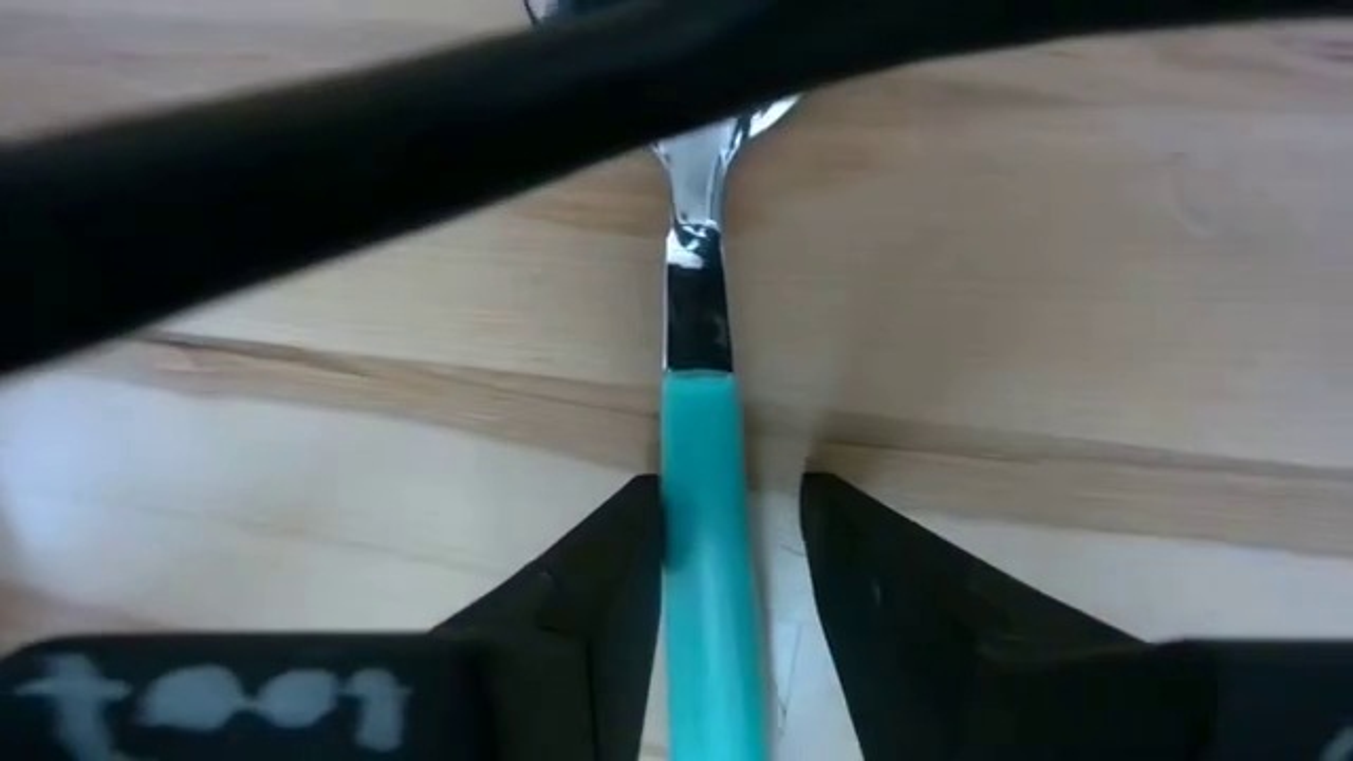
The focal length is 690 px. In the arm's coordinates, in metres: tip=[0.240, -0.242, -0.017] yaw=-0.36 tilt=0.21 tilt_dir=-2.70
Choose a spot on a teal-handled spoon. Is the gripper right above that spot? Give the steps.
Teal-handled spoon: at (702, 487)
Going straight down, the gripper lands at: (745, 504)
Error right in the picture ≈ -0.006 m
Error up in the picture ≈ 0.003 m
Picture right, in the arm's axes = (cos(yaw), sin(yaw)) = (cos(-0.36), sin(-0.36)) = (0.936, -0.352)
Picture up, in the arm's axes = (-sin(yaw), cos(yaw)) = (0.352, 0.936)
Move = error right · picture right + error up · picture up = -0.006 · (0.936, -0.352) + 0.003 · (0.352, 0.936) = (-0.005, 0.005) m
New position = tip + move = (0.240, -0.242) + (-0.005, 0.005) = (0.235, -0.237) m
Distance to move = √((-0.005)² + 0.005²) = 0.007 m
Lined up (within 0.02 m)? 0.007 < 0.02, so yes
